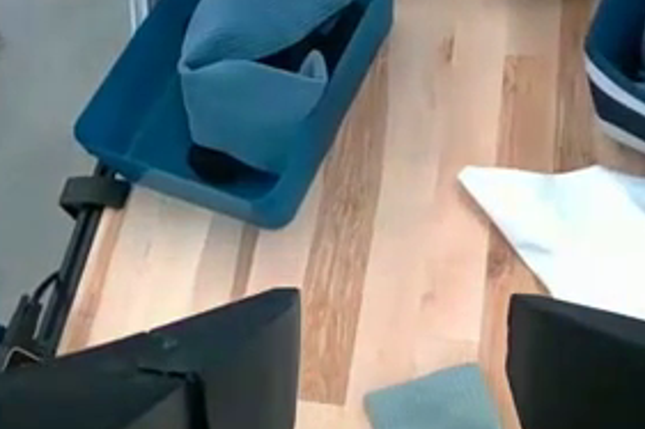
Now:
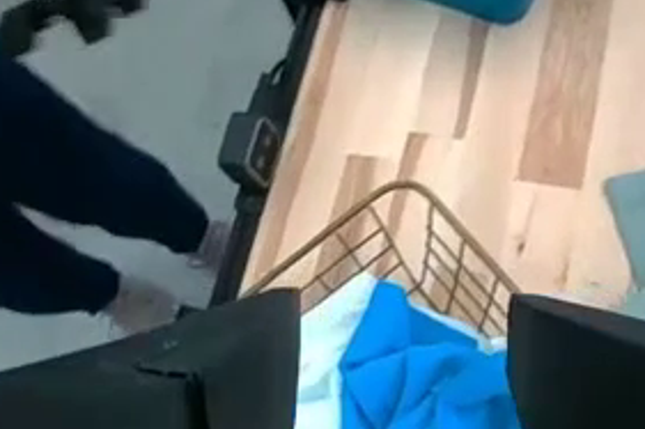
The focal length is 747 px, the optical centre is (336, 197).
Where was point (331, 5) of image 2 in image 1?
[108, 214]
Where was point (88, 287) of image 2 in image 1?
out of view
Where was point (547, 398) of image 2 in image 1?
on the gripper
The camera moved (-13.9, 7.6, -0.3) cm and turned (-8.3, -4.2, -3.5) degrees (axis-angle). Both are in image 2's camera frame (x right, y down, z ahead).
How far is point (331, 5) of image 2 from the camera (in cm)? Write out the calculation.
In image 1: (108, 214)
Lens distortion: small
With the camera's turn undone = (108, 214) rotated by (8.3, 4.2, 3.5) degrees = (168, 94)
Parallax in x = 168 − 331 = -163 px
Pixels from centre = 168 − 336 = -168 px
Depth = (focal length × move right − pixels from centre × move ahead) ÷ parallax = (747 × (-13.9) − (-168) × (-0.3)) ÷ (-163) = (-10383.3 − 50.4) ÷ (-163) = -10433.7 ÷ (-163) = 64.0 cm
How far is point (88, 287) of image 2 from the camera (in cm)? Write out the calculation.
In image 1: out of view, so can't triangulate
Estimated depth ≈ 127.6 cm
